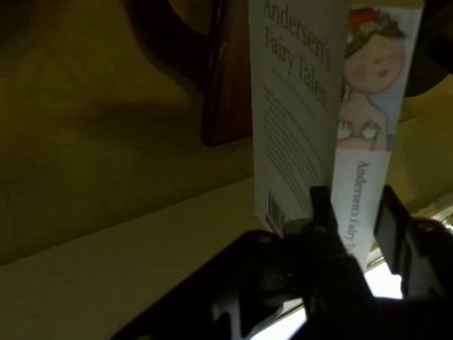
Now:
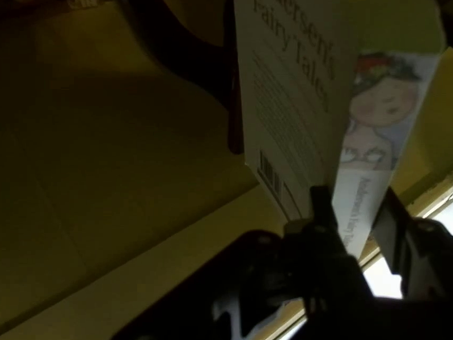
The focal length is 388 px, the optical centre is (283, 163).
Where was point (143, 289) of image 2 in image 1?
[77, 276]
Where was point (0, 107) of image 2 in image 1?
out of view
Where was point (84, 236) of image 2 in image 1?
[27, 211]
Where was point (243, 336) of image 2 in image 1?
on the gripper
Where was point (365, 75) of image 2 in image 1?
moved
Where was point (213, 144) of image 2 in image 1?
[189, 139]
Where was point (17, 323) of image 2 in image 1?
out of view
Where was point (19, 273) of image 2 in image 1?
out of view
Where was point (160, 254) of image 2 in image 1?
[105, 241]
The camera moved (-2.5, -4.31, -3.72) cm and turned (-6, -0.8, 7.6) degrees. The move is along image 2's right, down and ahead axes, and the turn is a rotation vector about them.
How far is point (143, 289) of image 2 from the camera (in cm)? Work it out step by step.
Same point in image 1: (77, 276)
Lens distortion: small
Corrected for the turn = (77, 276) rotated by (6, 0.8, -7.6) degrees = (103, 257)
Parallax in x = 103 - 143 = -40 px
Pixels from centre = 103 - 283 = -180 px
Depth = (focal length × move right - pixels from centre × move ahead) / parallax = (388 × (-2.5) - (-180) × (-3.72)) / (-40) = (-970 - 669.6) / (-40) = -1639.6 / (-40) = 41.0 cm
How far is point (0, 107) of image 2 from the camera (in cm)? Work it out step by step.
Same point in image 1: out of view, so can't triangulate
Depth ≈ 56.4 cm
